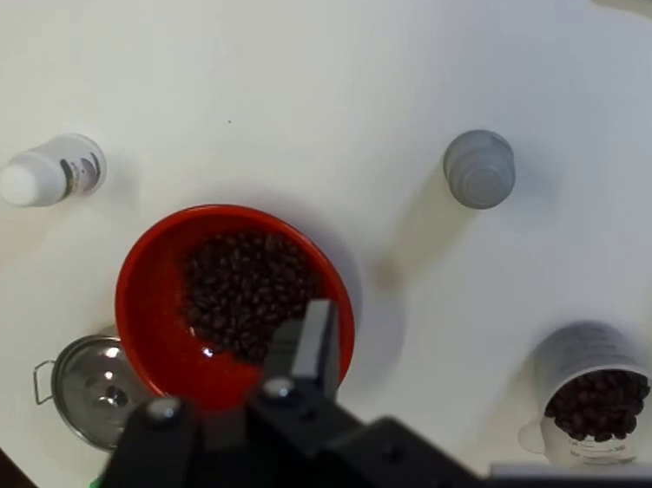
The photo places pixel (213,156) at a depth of 45.6 centimetres.
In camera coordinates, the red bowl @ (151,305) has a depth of 46.5 centimetres.
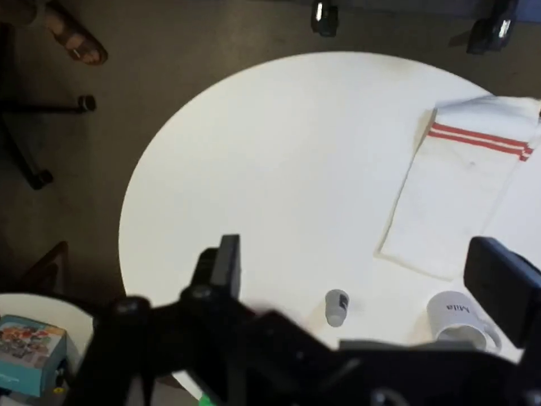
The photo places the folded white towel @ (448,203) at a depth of 69.2 centimetres.
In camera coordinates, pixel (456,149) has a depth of 64.6 centimetres.
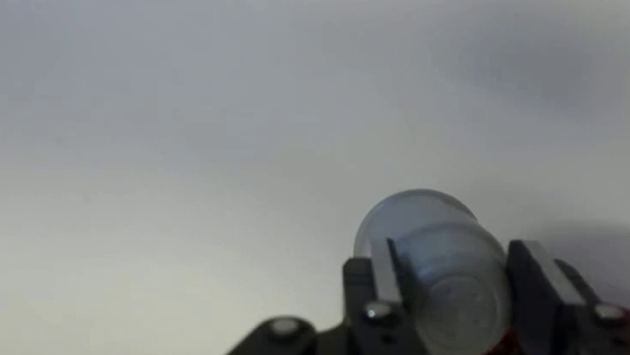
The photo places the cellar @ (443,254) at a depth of 16.0 centimetres.
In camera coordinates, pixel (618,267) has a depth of 34.0 centimetres.
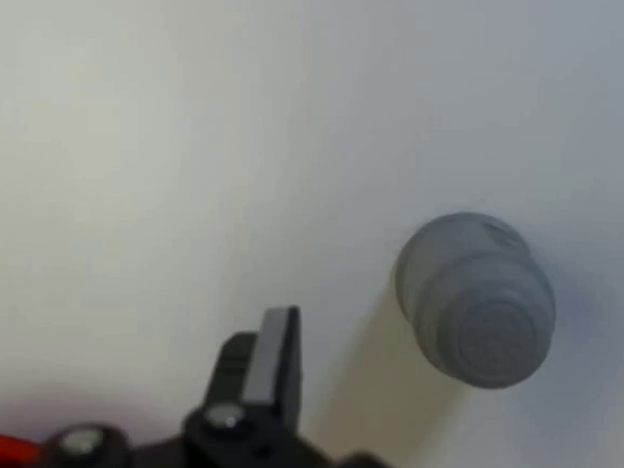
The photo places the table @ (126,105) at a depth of 27.2 centimetres.
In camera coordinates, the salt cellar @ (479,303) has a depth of 19.0 centimetres.
